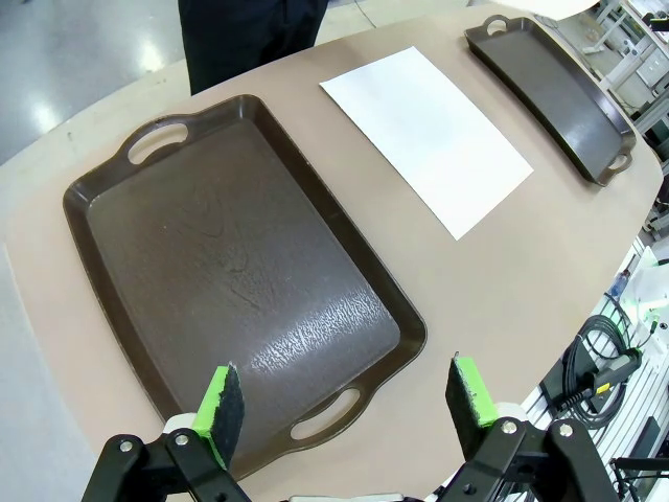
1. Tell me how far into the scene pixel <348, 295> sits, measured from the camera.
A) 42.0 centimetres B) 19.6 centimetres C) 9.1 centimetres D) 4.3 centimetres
A
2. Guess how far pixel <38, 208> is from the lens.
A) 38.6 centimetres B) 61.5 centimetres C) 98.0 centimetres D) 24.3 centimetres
A
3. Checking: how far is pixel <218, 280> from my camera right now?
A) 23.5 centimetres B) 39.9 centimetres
B
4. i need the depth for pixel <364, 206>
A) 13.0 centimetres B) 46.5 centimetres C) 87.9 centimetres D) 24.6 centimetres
B
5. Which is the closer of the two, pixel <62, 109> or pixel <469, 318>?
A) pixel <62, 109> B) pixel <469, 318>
B
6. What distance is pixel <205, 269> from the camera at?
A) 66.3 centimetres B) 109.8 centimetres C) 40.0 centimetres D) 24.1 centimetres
C
